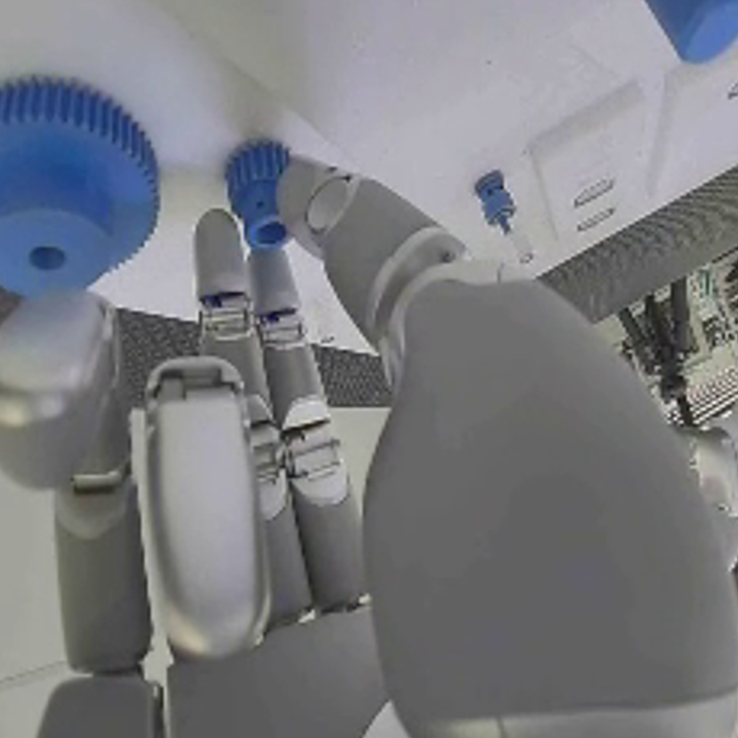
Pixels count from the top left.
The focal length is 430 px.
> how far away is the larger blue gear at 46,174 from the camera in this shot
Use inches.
3.2 inches
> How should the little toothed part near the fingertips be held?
Gently pinched between thumb and fingers.
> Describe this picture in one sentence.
A grey robotic hand reaches toward blue toothed gears on a white surface, with other blue parts further off.
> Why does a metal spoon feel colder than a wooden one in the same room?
Metal conducts heat away from your skin faster than wood does.
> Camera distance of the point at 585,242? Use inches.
10.5 inches
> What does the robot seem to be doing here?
Picking up or placing a part.
